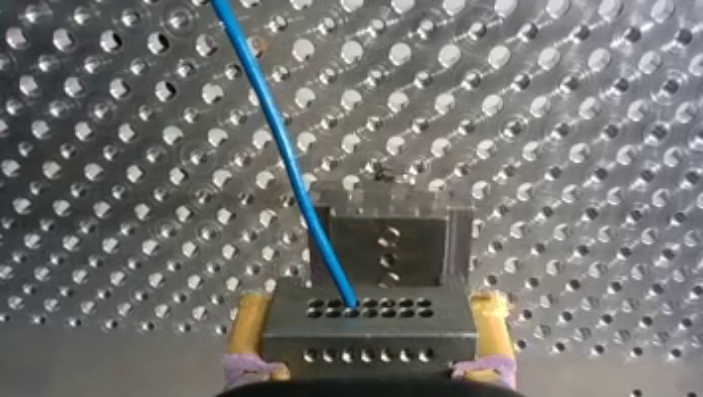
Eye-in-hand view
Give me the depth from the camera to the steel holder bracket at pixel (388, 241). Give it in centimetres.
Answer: ~14.5 centimetres
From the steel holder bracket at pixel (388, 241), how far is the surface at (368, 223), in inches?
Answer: ~0.3 inches
